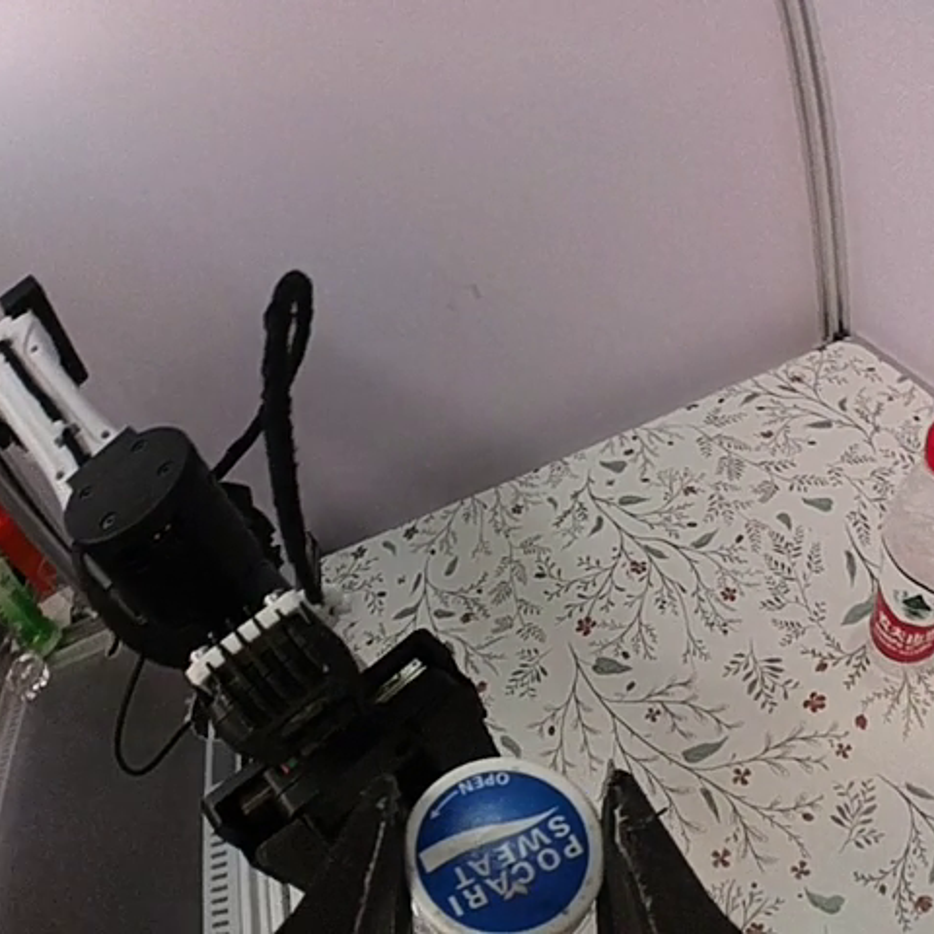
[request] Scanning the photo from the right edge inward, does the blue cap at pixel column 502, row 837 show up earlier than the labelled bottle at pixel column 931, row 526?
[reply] No.
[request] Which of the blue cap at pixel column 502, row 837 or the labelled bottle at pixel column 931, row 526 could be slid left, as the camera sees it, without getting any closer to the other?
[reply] The blue cap.
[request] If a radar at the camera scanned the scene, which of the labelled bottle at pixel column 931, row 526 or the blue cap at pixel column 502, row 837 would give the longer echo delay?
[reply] The labelled bottle.
